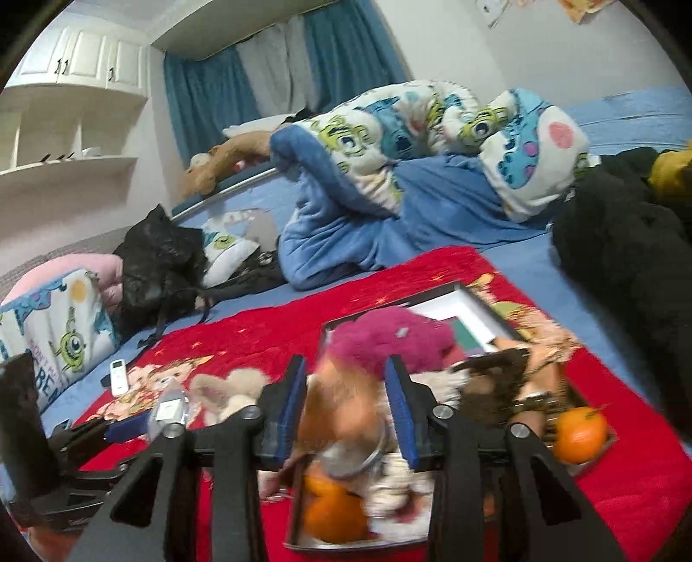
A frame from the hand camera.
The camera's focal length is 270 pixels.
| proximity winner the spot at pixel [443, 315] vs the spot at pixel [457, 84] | the spot at pixel [443, 315] |
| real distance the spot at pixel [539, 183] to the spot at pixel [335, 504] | 74.7 centimeters |
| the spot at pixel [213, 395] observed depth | 25.5 centimeters |
